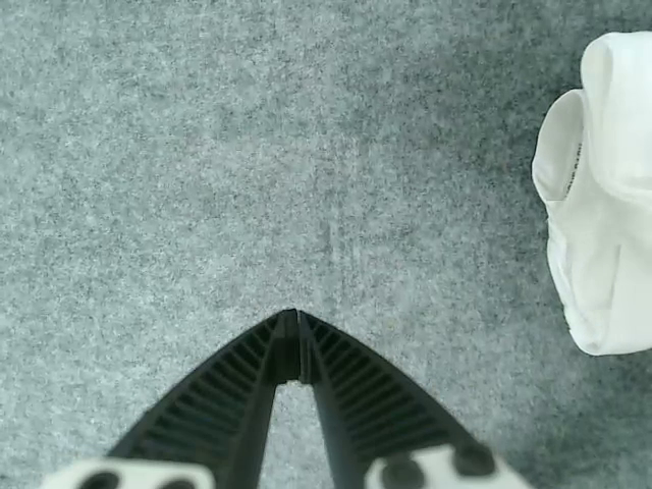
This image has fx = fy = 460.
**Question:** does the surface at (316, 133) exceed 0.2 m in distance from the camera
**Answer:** yes

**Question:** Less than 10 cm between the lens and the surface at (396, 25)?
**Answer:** no

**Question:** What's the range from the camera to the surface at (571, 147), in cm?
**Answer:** 22.0 cm

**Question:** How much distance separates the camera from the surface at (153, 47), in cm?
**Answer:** 24.9 cm

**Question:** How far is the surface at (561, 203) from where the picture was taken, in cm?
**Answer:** 22.3 cm

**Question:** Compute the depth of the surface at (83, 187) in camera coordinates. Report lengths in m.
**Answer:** 0.265 m

